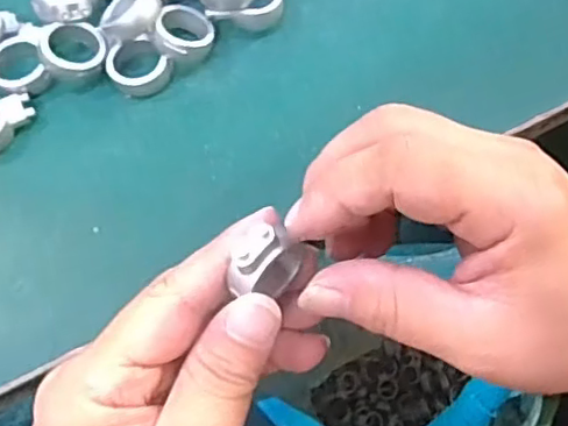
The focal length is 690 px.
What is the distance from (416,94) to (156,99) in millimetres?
111

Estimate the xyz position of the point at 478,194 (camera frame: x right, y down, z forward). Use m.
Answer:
(0.052, -0.005, 0.179)

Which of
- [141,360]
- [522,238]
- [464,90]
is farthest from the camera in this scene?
[464,90]

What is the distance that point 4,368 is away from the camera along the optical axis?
10.65 inches

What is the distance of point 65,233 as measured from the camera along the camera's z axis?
28.6cm

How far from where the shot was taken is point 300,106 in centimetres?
29.2

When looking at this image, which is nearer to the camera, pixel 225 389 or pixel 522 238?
pixel 522 238

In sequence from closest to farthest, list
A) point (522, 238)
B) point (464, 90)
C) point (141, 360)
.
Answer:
point (522, 238) → point (141, 360) → point (464, 90)

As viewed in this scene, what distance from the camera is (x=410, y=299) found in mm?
197

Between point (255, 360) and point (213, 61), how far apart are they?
146 millimetres

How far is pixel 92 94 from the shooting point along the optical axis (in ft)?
1.00

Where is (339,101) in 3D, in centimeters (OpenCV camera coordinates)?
(2.4, -4.8, 29.1)

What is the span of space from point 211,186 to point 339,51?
0.269ft

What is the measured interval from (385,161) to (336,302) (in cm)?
4.4

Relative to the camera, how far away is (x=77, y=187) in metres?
0.29

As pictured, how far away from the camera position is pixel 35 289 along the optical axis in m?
0.28

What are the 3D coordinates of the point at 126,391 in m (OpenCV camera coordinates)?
(-0.042, 0.048, 0.207)

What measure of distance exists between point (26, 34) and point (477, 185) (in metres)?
0.22

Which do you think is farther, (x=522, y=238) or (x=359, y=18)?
(x=359, y=18)

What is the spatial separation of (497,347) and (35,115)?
0.21 metres

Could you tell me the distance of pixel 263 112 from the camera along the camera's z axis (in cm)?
29.3

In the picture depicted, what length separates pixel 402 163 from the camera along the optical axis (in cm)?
18.2

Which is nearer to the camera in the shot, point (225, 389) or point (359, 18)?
point (225, 389)
